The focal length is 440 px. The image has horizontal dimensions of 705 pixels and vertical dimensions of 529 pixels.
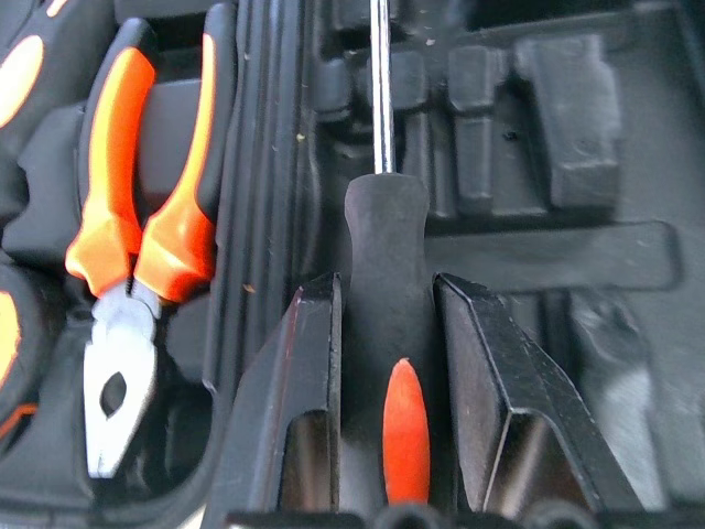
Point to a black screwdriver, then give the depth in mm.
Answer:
(384, 236), 91 mm

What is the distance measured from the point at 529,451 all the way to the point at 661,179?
0.09m

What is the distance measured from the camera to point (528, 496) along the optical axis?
59mm

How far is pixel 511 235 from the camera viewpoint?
11.8cm

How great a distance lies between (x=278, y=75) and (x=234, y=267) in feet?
0.19

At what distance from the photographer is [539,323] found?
0.358ft

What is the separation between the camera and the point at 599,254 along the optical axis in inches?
4.39

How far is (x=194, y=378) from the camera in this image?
0.12 meters

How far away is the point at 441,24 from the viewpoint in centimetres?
13.1

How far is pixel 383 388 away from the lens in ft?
0.26

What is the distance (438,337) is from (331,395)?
0.03 meters

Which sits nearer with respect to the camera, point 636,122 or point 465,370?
point 465,370

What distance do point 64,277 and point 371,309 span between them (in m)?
0.11

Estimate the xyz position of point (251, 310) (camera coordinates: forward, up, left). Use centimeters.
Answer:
(11.1, -1.1, 2.6)

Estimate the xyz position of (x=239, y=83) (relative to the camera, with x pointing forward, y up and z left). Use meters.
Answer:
(0.130, 0.055, 0.034)

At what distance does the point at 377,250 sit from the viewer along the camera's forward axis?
0.09 meters

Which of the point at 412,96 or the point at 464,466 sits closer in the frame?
the point at 464,466
